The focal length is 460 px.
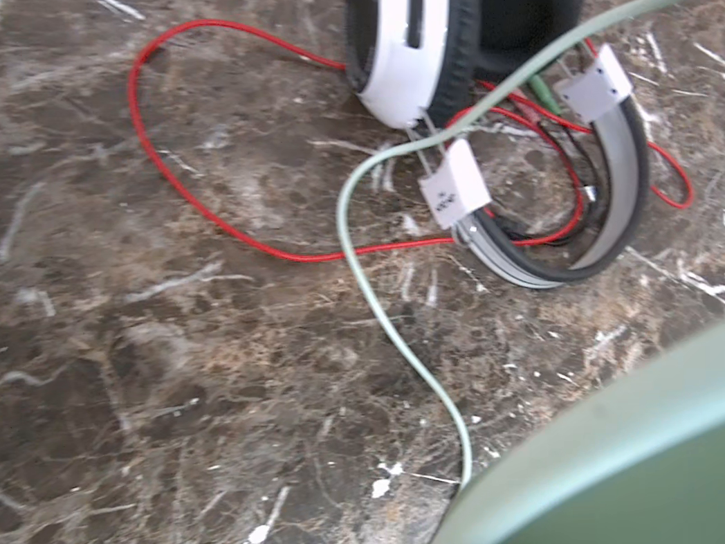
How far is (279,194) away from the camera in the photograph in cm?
28.8

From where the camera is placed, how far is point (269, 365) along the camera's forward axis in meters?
0.256

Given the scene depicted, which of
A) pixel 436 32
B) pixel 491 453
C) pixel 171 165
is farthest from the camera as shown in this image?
pixel 171 165

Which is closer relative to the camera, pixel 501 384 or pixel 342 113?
pixel 501 384

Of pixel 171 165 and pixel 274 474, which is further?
pixel 171 165

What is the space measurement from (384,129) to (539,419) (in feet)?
0.661

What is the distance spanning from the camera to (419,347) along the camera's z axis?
27.4 centimetres

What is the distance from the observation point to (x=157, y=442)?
0.777 ft

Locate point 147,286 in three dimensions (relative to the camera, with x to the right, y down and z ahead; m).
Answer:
(-0.107, 0.009, 0.259)

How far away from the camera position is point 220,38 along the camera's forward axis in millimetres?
312

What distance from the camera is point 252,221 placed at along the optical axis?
0.920 feet

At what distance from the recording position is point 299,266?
27.7 centimetres

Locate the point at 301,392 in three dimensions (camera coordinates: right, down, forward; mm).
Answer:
(-31, 62, 255)

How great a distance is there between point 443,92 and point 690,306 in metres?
0.245

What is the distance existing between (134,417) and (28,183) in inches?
4.82

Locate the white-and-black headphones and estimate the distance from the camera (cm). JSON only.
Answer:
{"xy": [423, 18], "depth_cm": 23.5}

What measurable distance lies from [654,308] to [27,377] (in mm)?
377

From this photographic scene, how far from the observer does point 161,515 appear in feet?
0.746
